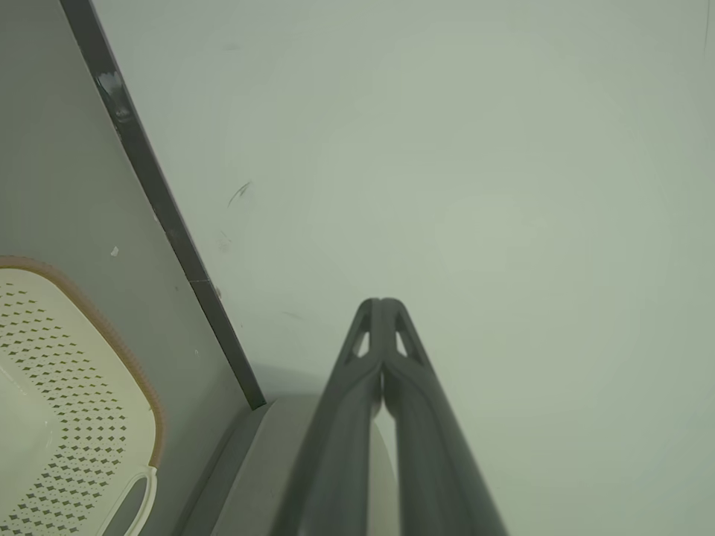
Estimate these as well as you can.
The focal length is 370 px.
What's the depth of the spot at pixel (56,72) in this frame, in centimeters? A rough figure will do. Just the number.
49
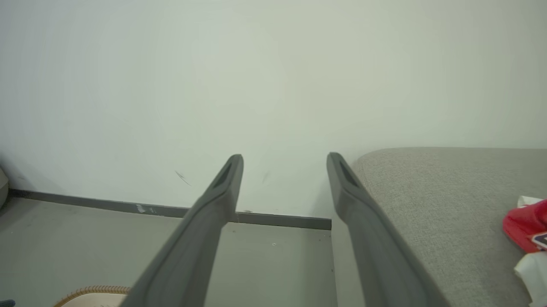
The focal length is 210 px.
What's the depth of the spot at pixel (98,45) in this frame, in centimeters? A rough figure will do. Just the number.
44
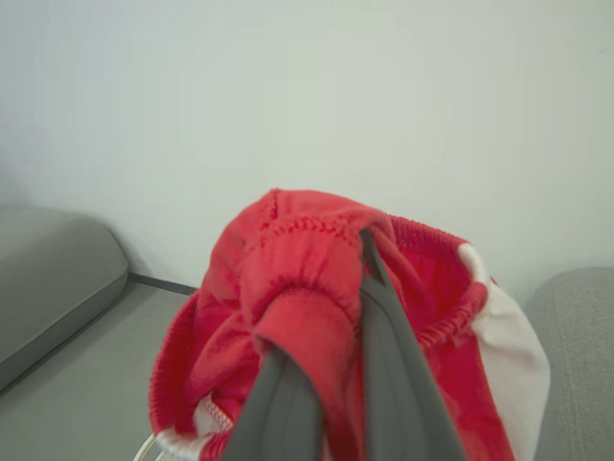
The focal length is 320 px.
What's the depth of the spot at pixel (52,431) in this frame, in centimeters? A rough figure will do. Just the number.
74
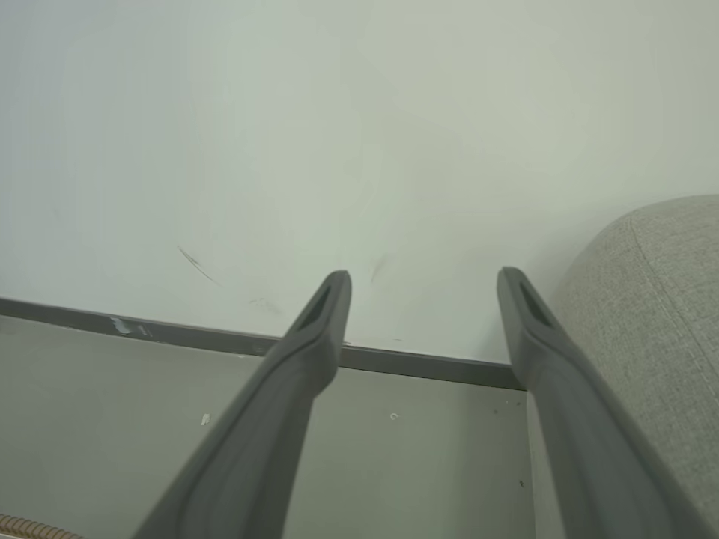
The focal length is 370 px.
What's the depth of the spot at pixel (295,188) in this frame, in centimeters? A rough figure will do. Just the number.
39
